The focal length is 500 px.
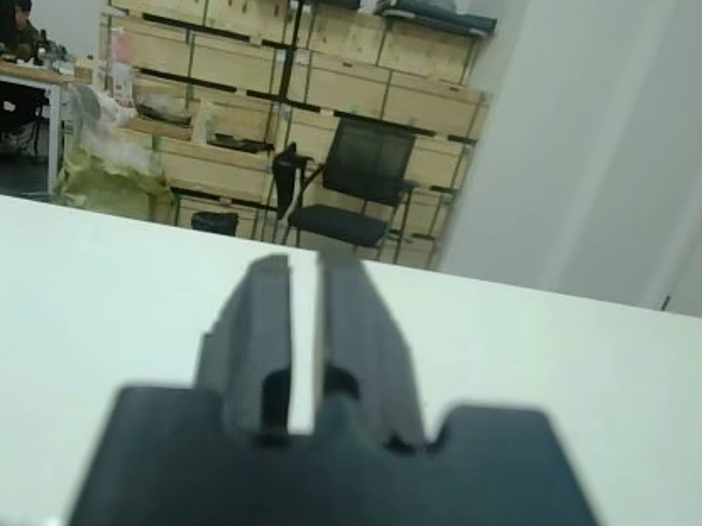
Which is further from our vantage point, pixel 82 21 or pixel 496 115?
pixel 82 21

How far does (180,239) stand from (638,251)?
2.601 metres

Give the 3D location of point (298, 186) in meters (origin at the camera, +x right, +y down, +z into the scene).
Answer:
(-0.279, -0.401, 2.662)

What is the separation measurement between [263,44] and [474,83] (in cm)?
122.1

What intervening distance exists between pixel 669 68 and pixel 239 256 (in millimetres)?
2535

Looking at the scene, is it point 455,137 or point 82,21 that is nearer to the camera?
point 455,137

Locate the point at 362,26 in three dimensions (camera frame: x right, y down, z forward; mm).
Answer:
(60, -1342, 2976)

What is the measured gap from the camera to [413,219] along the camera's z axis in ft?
9.789

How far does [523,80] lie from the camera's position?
2524 millimetres

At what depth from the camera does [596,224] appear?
2.628 metres

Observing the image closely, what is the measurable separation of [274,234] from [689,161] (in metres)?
2.036

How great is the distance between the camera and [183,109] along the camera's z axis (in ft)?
9.890

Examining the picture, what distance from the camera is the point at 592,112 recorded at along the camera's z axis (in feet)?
8.263

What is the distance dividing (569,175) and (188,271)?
2452 millimetres

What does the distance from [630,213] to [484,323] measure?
7.817 ft

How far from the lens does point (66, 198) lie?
2.474m

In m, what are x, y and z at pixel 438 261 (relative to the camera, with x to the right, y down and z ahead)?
(0.491, -0.006, 2.881)

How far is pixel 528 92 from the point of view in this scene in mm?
2536

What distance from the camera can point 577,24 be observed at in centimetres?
243.9

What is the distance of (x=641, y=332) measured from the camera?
2.157ft
